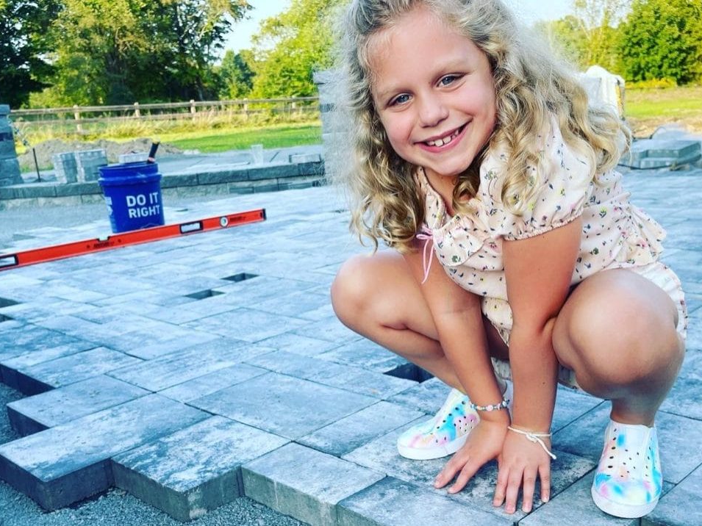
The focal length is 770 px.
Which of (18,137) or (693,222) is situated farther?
(18,137)

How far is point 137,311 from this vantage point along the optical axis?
3804mm

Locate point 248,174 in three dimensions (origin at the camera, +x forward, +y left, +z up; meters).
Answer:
(9.61, 1.28, 1.10)

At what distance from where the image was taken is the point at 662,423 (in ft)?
6.56

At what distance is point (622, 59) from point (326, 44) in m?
25.7

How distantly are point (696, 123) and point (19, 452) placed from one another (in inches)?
567

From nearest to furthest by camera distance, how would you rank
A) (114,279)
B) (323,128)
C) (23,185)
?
(114,279) → (323,128) → (23,185)

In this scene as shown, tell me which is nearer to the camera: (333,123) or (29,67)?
(333,123)

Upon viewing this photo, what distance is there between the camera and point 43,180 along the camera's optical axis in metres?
11.6

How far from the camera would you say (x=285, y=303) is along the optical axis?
371cm

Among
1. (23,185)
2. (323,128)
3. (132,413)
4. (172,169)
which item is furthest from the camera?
(172,169)

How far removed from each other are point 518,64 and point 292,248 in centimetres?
364

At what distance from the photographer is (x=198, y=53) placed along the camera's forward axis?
127ft

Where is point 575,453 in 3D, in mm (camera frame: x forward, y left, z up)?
(1873, -548, -466)

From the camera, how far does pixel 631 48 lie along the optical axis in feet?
83.3

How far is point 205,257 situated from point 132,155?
190 centimetres

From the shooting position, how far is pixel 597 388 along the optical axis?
5.31 feet

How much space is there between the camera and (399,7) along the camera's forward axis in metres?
1.60

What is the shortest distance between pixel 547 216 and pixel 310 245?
3.76 m

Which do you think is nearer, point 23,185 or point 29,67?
point 23,185

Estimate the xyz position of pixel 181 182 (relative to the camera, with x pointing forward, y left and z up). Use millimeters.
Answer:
(9816, 2160, 1024)

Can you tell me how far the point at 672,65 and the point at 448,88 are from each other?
26548 mm

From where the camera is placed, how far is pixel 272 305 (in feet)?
12.1
